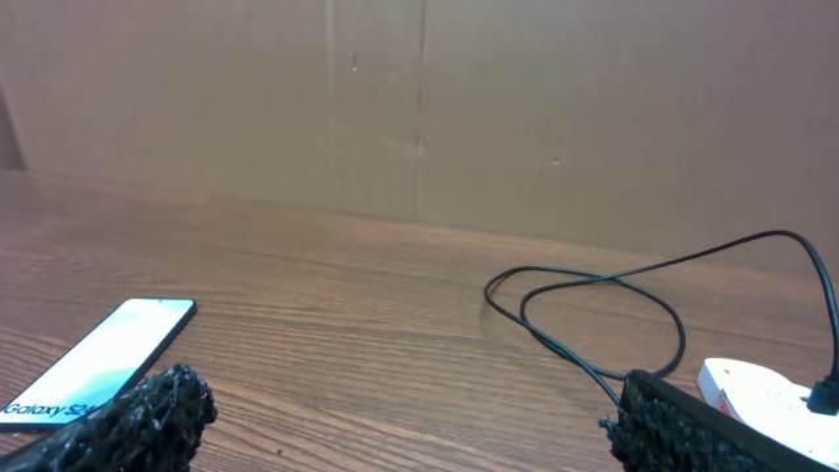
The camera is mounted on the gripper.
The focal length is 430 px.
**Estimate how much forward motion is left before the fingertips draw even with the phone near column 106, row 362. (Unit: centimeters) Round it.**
20 cm

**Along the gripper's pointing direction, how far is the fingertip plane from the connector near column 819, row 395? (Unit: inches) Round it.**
5 in

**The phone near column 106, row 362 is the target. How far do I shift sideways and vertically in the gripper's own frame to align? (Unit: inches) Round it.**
Left 10 in, down 7 in

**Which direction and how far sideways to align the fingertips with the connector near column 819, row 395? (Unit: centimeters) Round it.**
Right 26 cm

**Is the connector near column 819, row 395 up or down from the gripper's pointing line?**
Down

